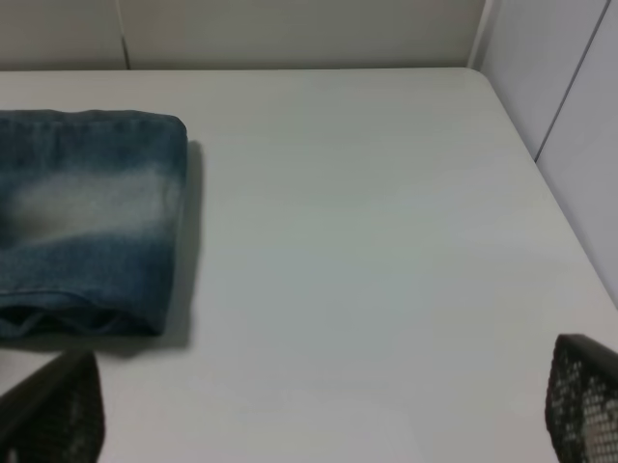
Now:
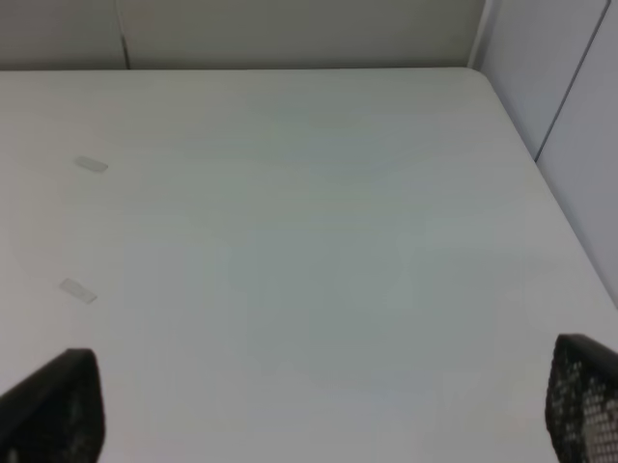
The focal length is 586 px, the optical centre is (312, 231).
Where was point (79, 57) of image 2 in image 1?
[79, 56]
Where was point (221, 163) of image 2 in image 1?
[221, 163]
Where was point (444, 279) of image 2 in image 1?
[445, 278]
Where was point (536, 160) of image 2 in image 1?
[536, 161]
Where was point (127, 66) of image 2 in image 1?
[127, 65]
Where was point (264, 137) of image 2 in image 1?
[264, 137]
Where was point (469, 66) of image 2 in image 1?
[469, 66]
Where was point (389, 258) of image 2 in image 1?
[390, 257]
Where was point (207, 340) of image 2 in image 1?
[207, 340]
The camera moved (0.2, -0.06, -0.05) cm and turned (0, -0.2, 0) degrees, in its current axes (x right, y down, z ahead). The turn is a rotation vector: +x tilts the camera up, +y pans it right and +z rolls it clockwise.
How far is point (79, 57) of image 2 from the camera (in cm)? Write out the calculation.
Match in image 1: (79, 56)
Lens distortion: small
With the camera's turn undone = (79, 56) rotated by (0, 0.2, 0) degrees = (81, 56)
Parallax in x = 81 - 79 = 2 px, too small to triangulate
Estimated depth ≈ 64.9 cm
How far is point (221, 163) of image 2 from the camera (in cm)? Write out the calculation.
Match in image 1: (221, 163)
Lens distortion: small
With the camera's turn undone = (221, 163) rotated by (0, 0.2, 0) degrees = (223, 163)
Parallax in x = 223 - 221 = 2 px, too small to triangulate
Estimated depth ≈ 55.5 cm
